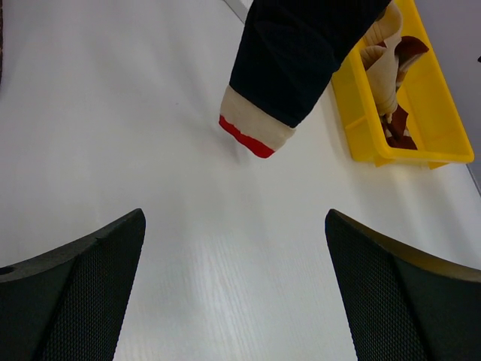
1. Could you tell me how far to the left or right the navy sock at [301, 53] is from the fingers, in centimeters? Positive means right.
+4
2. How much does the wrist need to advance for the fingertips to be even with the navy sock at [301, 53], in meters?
0.11
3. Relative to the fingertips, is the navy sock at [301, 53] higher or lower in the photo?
higher
